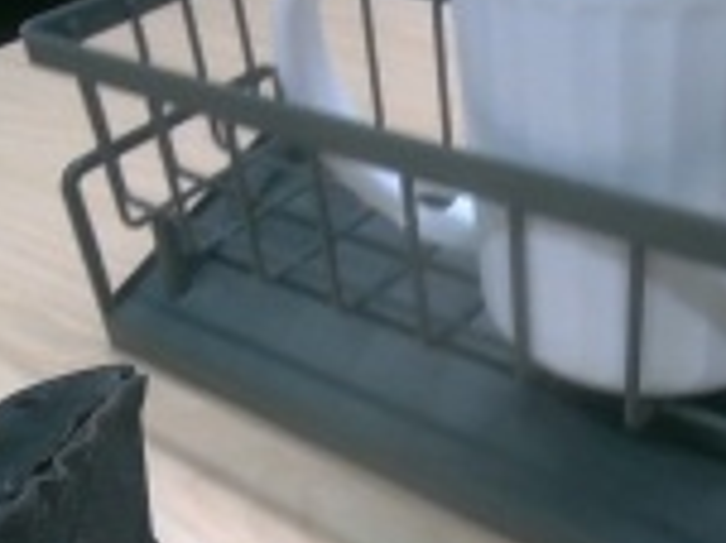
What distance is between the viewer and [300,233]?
328 millimetres

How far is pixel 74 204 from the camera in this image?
0.320 meters

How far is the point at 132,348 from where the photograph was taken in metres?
0.333

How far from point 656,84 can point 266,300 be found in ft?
0.548

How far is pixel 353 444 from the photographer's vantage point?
0.906ft

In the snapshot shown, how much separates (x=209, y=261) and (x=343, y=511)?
0.337ft

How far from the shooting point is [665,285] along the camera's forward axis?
19.8 cm

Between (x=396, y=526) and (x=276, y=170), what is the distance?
12.6 cm

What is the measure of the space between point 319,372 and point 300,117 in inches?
3.42

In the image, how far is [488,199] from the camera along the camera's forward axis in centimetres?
20.2

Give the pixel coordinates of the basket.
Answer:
(396, 348)

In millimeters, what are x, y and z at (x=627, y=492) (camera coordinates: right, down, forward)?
(62, 52, 237)

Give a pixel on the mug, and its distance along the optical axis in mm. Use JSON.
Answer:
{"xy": [685, 60], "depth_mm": 170}

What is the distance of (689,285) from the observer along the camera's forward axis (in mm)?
197

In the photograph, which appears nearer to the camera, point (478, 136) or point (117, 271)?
point (478, 136)

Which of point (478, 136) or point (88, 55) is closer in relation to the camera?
point (478, 136)

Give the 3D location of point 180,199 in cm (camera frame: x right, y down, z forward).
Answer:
(-5.4, -2.1, 32.0)

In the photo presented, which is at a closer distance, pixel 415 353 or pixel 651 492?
pixel 651 492

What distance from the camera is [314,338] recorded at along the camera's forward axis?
29.9cm
